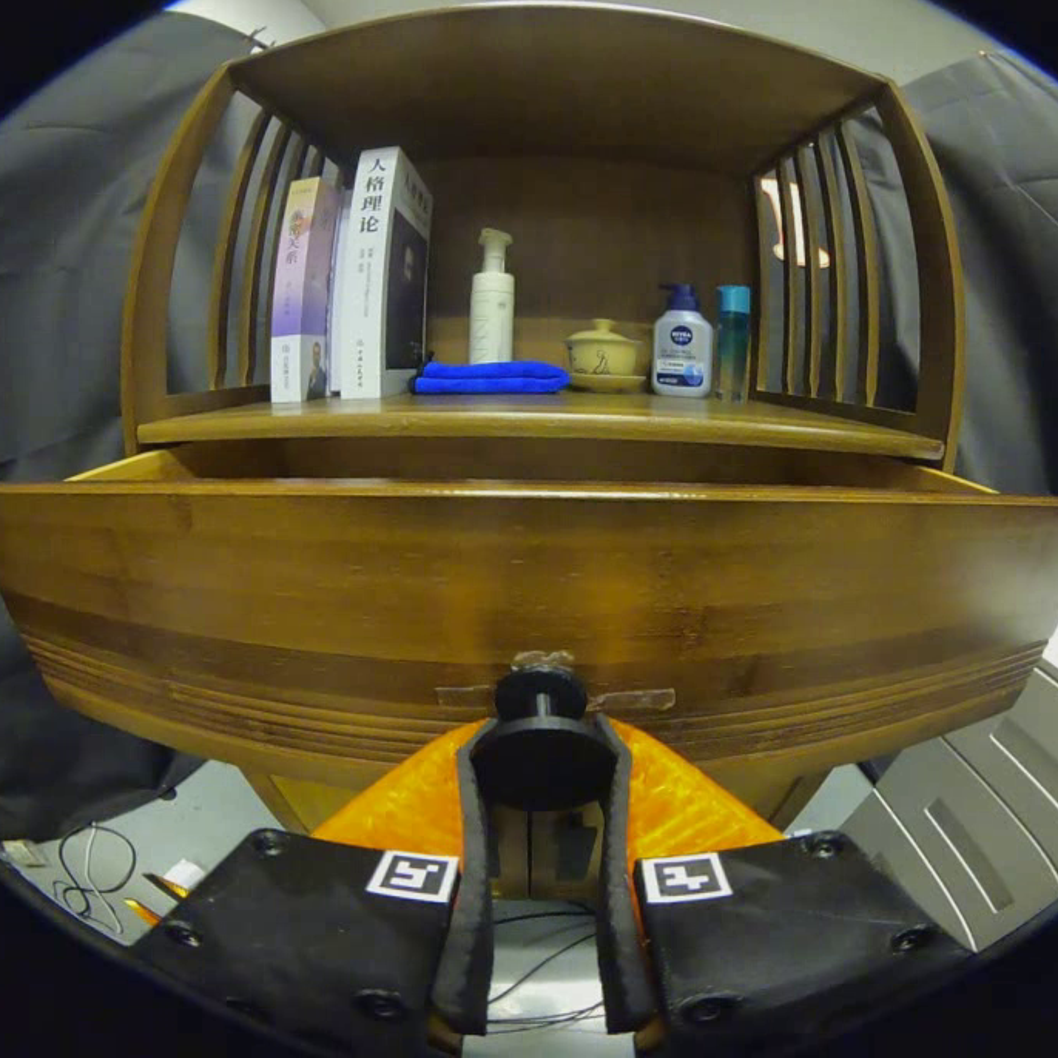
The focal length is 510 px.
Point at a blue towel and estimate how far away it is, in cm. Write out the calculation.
Location: (517, 377)
Edges: (417, 377), (568, 377)
Size in pixels = 568 - 417 = 151 px
True size ≈ 13.4 cm
Distance from the camera = focal length * true size / size in pixels = 510 * 13.4 / 151 = 45.3 cm
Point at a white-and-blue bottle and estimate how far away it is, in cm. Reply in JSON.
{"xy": [680, 338], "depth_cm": 47.9}
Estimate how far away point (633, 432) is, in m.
0.26
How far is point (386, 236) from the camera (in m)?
0.33
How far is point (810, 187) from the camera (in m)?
0.35
